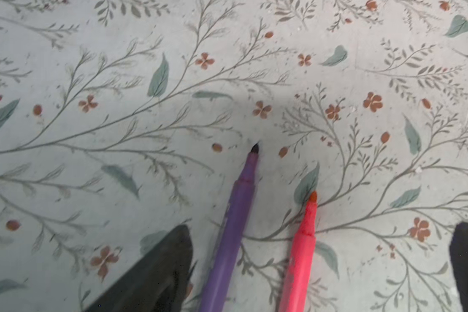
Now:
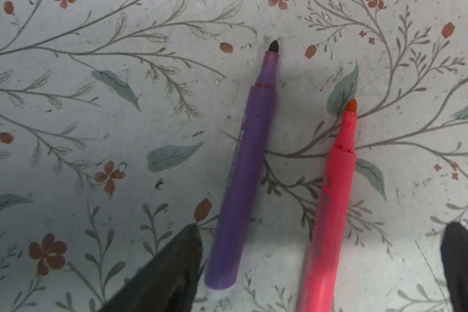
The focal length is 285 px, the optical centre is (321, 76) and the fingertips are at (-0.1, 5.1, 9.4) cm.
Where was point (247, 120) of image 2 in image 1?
[230, 209]
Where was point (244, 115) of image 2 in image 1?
[228, 205]
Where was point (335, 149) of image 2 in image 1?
[299, 233]
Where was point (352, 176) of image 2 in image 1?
[312, 257]
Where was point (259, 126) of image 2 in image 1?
[239, 214]
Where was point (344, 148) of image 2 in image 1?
[307, 232]
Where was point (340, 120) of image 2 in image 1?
[304, 209]
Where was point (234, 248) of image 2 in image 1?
out of view
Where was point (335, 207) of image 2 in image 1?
[299, 283]
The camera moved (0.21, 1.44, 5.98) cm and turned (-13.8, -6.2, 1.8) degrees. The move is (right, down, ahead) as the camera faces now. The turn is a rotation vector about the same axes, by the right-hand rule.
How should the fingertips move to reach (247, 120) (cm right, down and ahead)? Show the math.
Match in image 1: (230, 209)
Lens distortion: small
With the camera's turn undone = (230, 209) rotated by (13.8, 6.2, -1.8) degrees = (271, 132)
Shift in x = 271 - 247 = 24 px
Pixels from centre = 271 - 321 = -50 px
Depth = (focal length · move right - pixels from centre · move ahead) / shift = (285 · 0.21 - (-50) · 5.98) / 24 = (59.85 - (-299)) / 24 = 358.85 / 24 = 15.0 cm
Right of the camera = (x - centre x) · depth / focal length = (247 - 321) · 15.0 / 285 = -3.9 cm
Down from the camera = (y - centre y) · depth / focal length = (120 - 76) · 15.0 / 285 = 2.3 cm
Offset = (right, down, depth) - fingertips = (-3.9, 2.3, 15.0) - (-0.1, 5.1, 9.4) = (-3.8, -2.8, 5.6) cm
Between the fingers? no
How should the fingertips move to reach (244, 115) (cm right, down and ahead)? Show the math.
Match in image 1: (228, 205)
Lens distortion: small
With the camera's turn undone = (228, 205) rotated by (13.8, 6.2, -1.8) degrees = (269, 129)
Shift in x = 269 - 244 = 25 px
Pixels from centre = 269 - 321 = -52 px
Depth = (focal length · move right - pixels from centre · move ahead) / shift = (285 · 0.21 - (-52) · 5.98) / 25 = (59.85 - (-310.96)) / 25 = 370.81 / 25 = 14.8 cm
Right of the camera = (x - centre x) · depth / focal length = (244 - 321) · 14.8 / 285 = -4.0 cm
Down from the camera = (y - centre y) · depth / focal length = (115 - 76) · 14.8 / 285 = 2.0 cm
Offset = (right, down, depth) - fingertips = (-4.0, 2.0, 14.8) - (-0.1, 5.1, 9.4) = (-3.9, -3.1, 5.4) cm
Between the fingers? no
